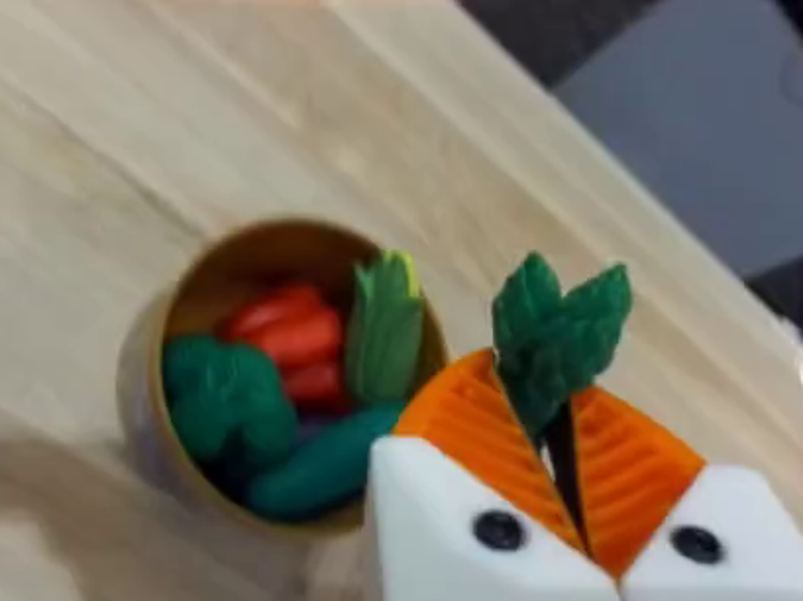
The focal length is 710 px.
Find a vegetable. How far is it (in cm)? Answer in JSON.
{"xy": [319, 480], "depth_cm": 32.0}
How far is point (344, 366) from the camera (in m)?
0.353
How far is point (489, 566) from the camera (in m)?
0.107
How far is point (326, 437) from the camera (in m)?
0.332
